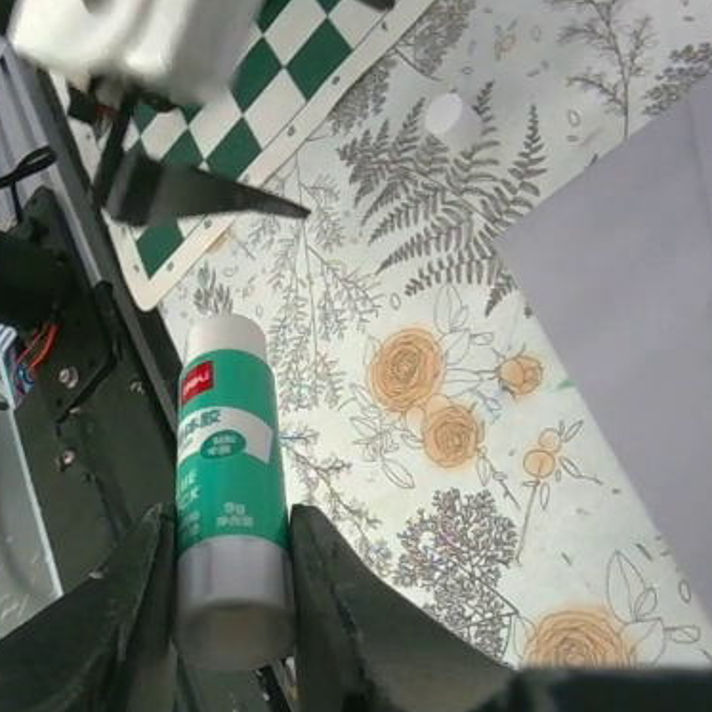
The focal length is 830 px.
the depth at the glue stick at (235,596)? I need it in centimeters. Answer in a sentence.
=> The glue stick at (235,596) sits 12.0 cm from the camera.
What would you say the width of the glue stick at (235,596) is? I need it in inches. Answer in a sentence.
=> A gripper closing on the glue stick at (235,596) needs an opening of about 0.7 in.
